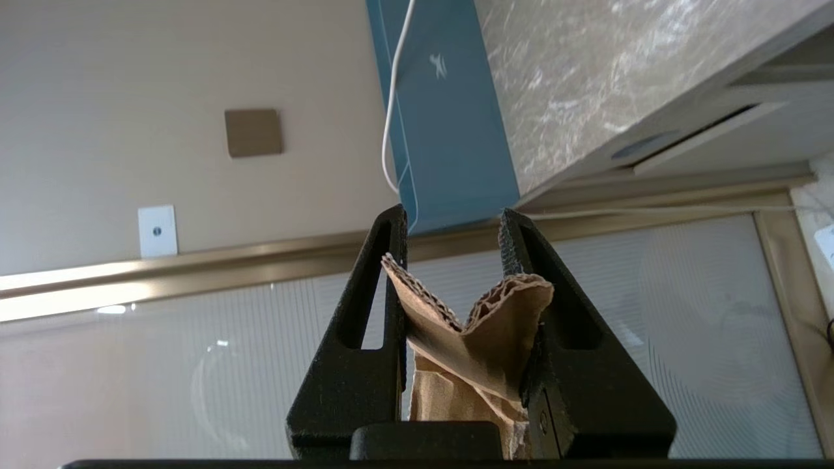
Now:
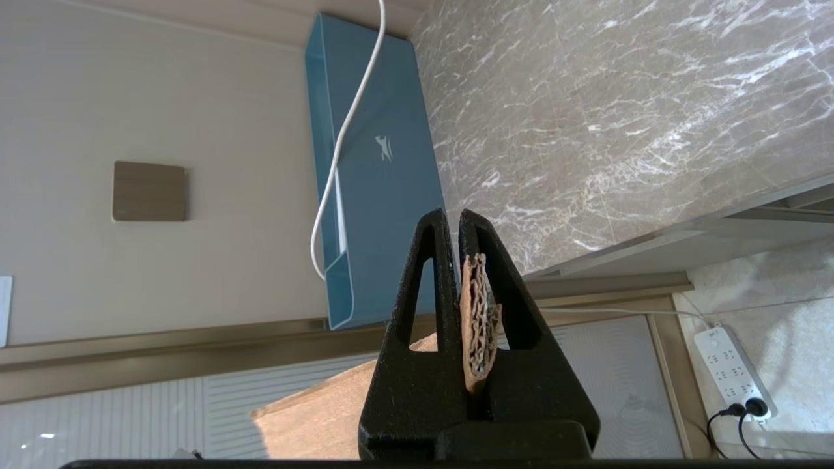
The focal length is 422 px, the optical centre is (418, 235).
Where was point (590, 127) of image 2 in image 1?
[613, 8]
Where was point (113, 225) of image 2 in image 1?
[230, 161]
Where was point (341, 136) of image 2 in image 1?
[396, 60]
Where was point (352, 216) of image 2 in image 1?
[411, 132]
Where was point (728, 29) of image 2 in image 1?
out of view
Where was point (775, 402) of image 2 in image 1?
out of view
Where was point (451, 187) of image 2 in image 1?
[504, 94]
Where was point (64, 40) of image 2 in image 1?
[176, 17]
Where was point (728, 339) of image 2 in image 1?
out of view
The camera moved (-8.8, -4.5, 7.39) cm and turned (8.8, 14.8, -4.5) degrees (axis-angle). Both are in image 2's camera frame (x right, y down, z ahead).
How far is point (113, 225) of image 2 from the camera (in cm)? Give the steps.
Match in image 1: (230, 161)
Lens distortion: small
Without the rotation = (230, 161) rotated by (-8.8, -14.8, 4.5) degrees = (90, 199)
Parallax in y = 199 - 225 = -26 px
Pixels from centre = 199 - 235 = -36 px
Depth = (focal length * move down - pixels from centre * move ahead) / parallax = (422 * (-4.5) - (-36) * 7.39) / (-26) = (-1899 - (-266.04)) / (-26) = -1632.96 / (-26) = 62.8 cm
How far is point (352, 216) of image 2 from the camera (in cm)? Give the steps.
Match in image 1: (411, 132)
Lens distortion: small
Without the rotation = (411, 132) rotated by (-8.8, -14.8, 4.5) degrees = (306, 192)
Parallax in x = 306 - 352 = -46 px
Pixels from centre = 306 - 418 = -112 px
Depth = (focal length * move right - pixels from centre * move ahead) / parallax = (422 * (-8.8) - (-112) * 7.39) / (-46) = (-3713.6 - (-827.68)) / (-46) = -2885.92 / (-46) = 62.7 cm
